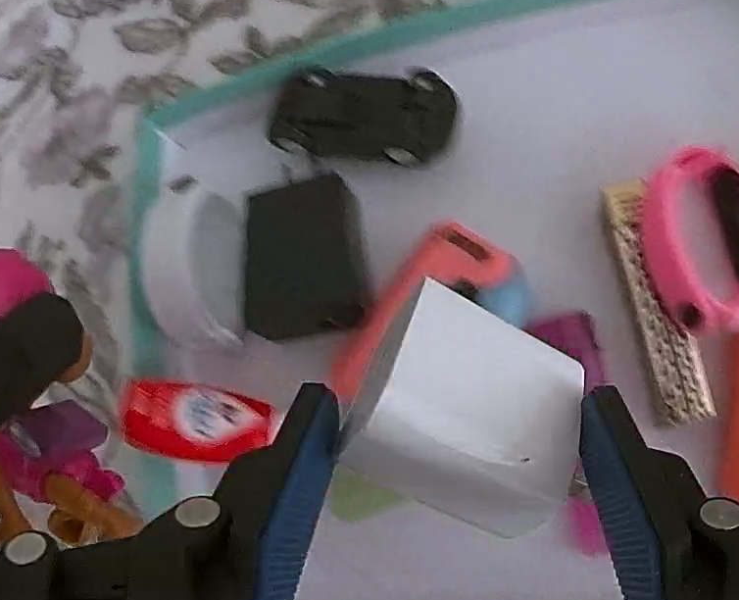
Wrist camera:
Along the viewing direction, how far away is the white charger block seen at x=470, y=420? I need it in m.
It's about 0.11 m away.
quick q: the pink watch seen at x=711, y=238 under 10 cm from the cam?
No.
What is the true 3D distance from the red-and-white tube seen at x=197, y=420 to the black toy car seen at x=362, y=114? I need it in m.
Just about 0.12 m.
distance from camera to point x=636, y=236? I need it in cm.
About 17 cm from the camera.
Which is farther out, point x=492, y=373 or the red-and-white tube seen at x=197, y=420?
The red-and-white tube seen at x=197, y=420 is deeper.
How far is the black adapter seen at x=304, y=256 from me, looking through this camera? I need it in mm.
Estimated at 200 mm.
